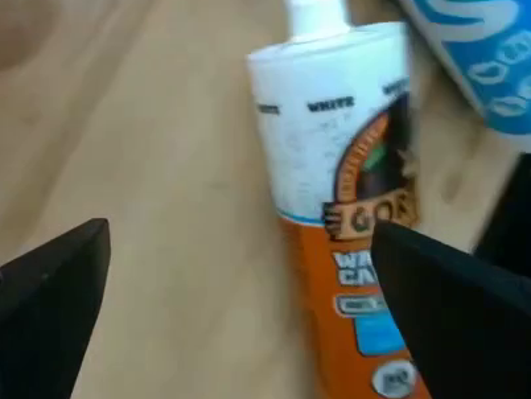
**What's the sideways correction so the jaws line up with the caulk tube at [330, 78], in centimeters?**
Right: 2.6 centimeters

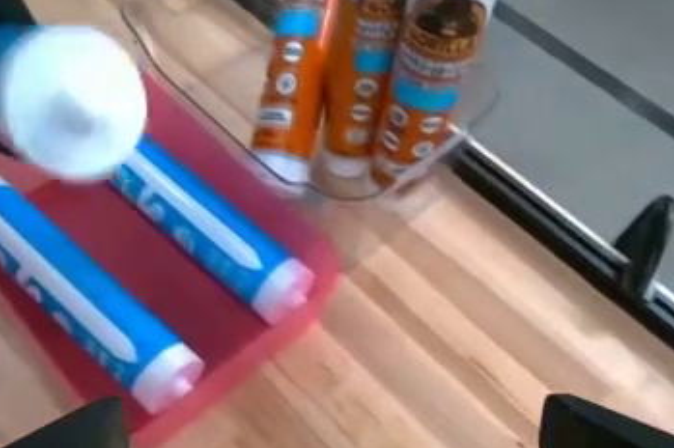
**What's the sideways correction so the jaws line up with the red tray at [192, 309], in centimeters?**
Left: 8.3 centimeters

